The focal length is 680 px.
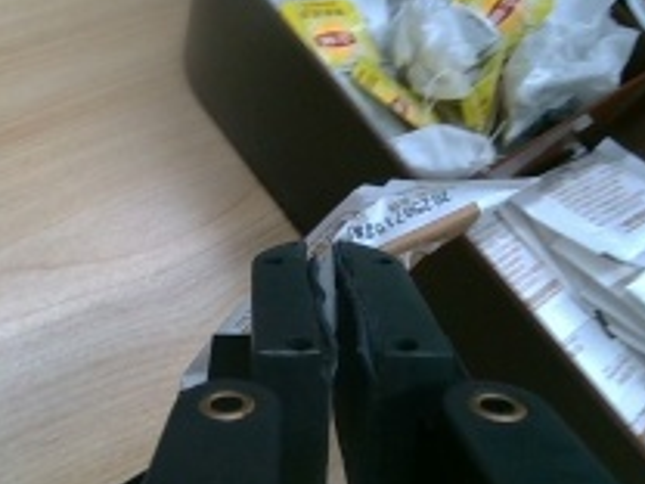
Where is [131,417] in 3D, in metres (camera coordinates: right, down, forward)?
(-0.053, 0.048, 0.180)

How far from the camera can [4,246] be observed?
0.191 meters

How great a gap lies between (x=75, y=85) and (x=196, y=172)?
0.052 meters

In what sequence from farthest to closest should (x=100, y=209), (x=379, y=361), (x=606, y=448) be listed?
(x=100, y=209), (x=606, y=448), (x=379, y=361)

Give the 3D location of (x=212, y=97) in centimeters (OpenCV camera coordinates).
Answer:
(-3.8, -4.9, 22.6)

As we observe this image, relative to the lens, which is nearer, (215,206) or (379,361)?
(379,361)

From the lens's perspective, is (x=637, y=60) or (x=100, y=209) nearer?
(x=100, y=209)

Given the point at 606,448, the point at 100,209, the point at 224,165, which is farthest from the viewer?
the point at 224,165

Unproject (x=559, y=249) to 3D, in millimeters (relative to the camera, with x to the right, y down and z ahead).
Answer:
(74, 3, 220)

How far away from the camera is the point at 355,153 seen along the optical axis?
18.1 cm

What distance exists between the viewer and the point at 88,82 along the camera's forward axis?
0.226 m

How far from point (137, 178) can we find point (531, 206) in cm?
12.8

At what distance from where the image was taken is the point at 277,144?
0.209 m

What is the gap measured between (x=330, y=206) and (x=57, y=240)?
0.272ft

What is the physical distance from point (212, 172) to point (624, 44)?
14.1 cm

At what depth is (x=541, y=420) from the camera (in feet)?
0.229

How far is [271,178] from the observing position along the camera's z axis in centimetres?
22.0

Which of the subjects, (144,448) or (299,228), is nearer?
(144,448)

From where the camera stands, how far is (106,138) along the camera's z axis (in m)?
0.218

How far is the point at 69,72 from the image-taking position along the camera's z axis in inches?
8.88

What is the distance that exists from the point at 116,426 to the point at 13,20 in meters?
0.147

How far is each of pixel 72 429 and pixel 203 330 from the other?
0.046 m

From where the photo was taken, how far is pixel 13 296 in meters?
0.185
